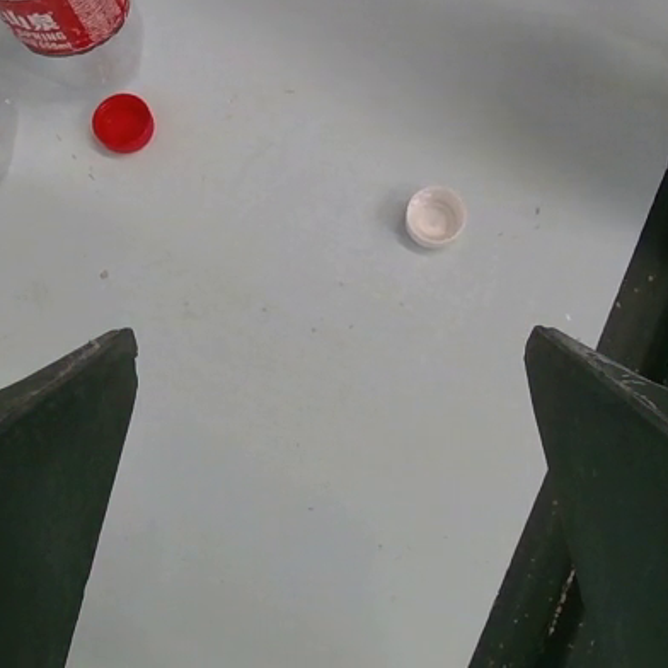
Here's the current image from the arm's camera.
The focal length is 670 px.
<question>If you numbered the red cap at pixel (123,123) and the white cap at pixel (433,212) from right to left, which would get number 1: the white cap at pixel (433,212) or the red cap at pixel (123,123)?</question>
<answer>The white cap</answer>
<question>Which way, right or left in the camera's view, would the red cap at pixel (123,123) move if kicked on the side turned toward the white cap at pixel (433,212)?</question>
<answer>Left</answer>
